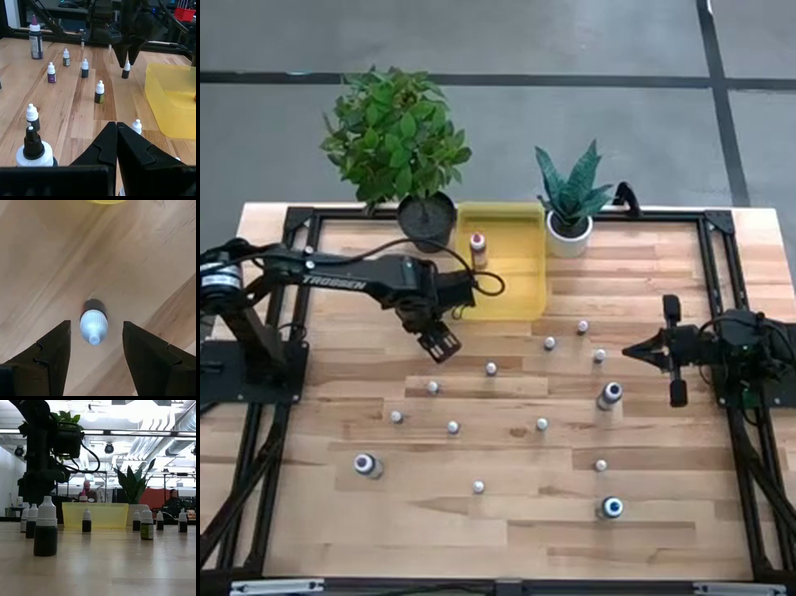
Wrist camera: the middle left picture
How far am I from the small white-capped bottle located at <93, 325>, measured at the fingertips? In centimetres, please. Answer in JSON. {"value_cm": 0.9}
